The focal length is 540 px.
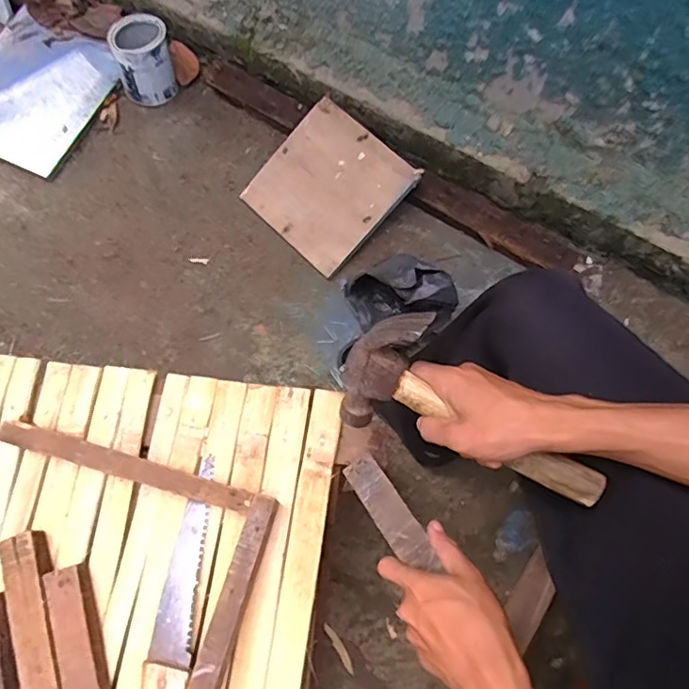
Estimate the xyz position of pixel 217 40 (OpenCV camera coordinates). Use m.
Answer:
(-0.247, -0.595, 1.050)

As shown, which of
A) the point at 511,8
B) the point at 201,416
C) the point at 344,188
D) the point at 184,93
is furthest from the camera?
the point at 184,93

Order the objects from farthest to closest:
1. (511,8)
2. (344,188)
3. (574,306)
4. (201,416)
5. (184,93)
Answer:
(184,93), (344,188), (511,8), (201,416), (574,306)

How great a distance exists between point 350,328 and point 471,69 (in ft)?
1.571

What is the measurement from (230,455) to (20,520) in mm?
208

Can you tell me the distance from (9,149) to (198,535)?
963 millimetres

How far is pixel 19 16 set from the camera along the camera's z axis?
1.154 meters

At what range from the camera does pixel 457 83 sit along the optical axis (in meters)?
0.931

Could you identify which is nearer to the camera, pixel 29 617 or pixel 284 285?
pixel 29 617

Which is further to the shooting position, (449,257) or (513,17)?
(449,257)

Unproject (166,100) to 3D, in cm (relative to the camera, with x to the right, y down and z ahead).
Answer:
(-36.8, -50.4, 110.8)

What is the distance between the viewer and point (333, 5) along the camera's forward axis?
0.923m

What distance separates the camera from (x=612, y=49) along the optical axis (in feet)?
2.388

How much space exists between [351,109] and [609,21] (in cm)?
45.5

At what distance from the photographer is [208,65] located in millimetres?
1118

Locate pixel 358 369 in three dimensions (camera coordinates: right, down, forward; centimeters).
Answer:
(1.1, 2.1, 44.7)

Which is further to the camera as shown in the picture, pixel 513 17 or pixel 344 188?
pixel 344 188

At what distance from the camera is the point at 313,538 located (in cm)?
51.1

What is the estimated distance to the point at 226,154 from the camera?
3.528ft

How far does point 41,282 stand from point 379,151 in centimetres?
67.8

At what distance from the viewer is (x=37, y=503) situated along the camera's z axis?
52.2 cm

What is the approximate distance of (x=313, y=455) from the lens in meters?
0.533

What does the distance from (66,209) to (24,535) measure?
2.500 ft
